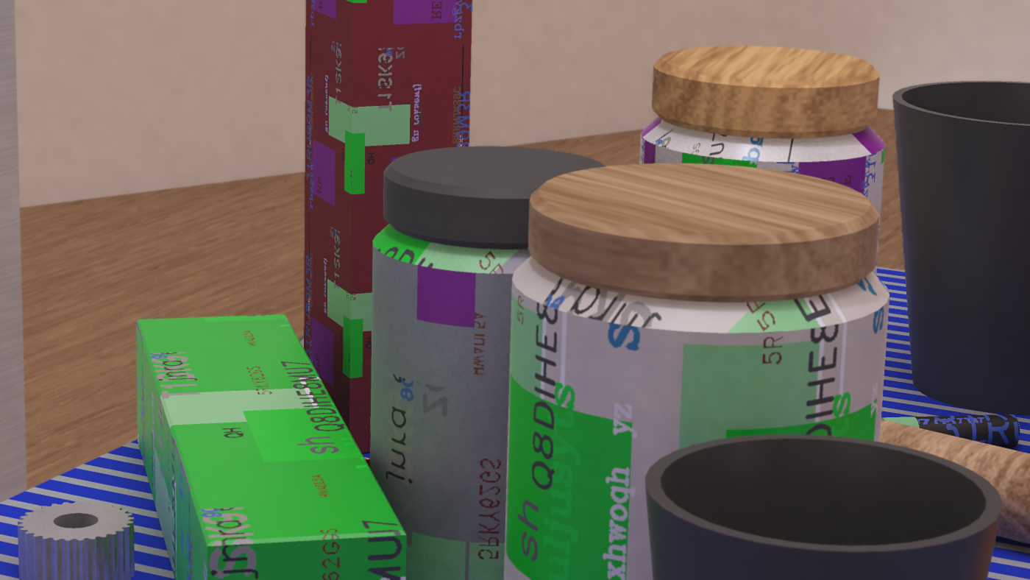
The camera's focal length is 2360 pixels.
Given point (694, 422) and the gear at (76, 542), return the one farther from the camera. Answer: the gear at (76, 542)
Of the box at (255, 458) and the jar at (676, 342), which lies nearer to the camera? Answer: the jar
At what distance from the camera does point (898, 236) appear? Spell it out. Answer: one hundred sixty inches
What's the depth to point (828, 229)? Spell it out. Answer: twenty inches
Camera-to-point (966, 425) range? Spell it out. Answer: twenty-nine inches
Would you say point (670, 359) or point (906, 181) is farther from the camera? Answer: point (906, 181)
